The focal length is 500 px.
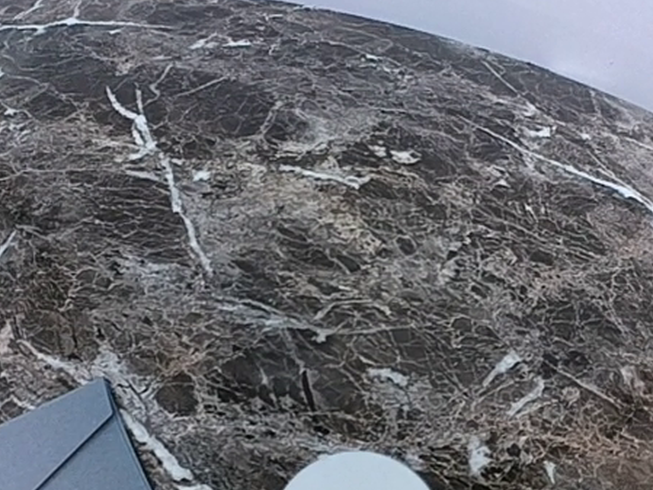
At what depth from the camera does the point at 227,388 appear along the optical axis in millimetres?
178

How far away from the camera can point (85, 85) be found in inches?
11.67

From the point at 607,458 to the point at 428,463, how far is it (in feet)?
0.26

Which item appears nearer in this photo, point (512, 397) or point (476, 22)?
point (512, 397)

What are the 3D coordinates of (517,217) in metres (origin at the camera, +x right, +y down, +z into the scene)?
(0.100, -0.015, 0.250)

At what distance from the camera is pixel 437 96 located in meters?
0.32

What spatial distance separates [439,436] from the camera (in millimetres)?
173

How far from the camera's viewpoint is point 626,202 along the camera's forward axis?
0.27 metres

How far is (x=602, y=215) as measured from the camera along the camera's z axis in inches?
10.23

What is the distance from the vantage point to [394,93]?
1.023 ft

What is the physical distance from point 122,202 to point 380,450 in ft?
0.54

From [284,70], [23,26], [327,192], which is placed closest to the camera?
[327,192]

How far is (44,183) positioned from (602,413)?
0.963ft

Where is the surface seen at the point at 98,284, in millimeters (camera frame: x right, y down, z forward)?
(-100, 16, 202)

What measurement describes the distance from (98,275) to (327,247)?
0.10m

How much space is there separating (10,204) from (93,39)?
174mm

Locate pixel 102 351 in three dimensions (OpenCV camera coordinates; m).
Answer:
(-0.090, 0.041, 0.182)

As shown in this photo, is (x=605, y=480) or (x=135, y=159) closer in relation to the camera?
(x=605, y=480)

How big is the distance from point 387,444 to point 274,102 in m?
0.21

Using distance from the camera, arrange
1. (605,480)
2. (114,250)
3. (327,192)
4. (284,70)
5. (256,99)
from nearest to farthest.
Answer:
1. (605,480)
2. (114,250)
3. (327,192)
4. (256,99)
5. (284,70)

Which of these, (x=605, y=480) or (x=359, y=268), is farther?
(x=359, y=268)

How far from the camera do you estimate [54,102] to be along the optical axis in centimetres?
28.3

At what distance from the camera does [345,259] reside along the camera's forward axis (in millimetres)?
222
